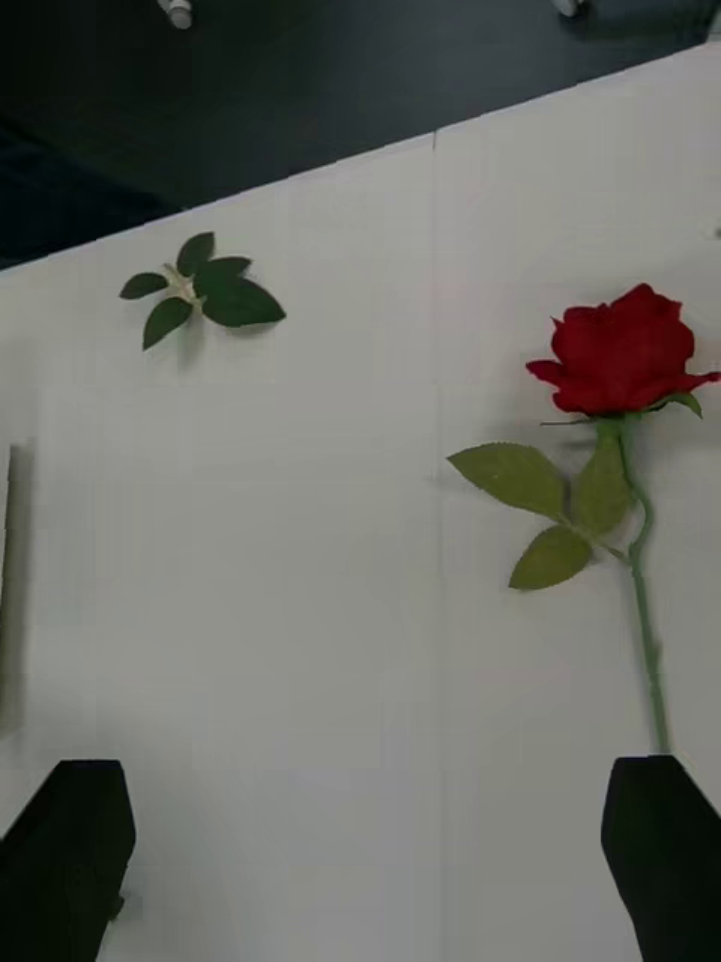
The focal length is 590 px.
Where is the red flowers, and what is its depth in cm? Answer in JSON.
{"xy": [619, 353], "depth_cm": 30.2}
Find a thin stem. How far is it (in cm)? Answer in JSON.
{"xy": [646, 632], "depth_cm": 33.6}
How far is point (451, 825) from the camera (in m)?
0.38
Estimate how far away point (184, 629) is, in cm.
49.4
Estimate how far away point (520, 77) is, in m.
1.16
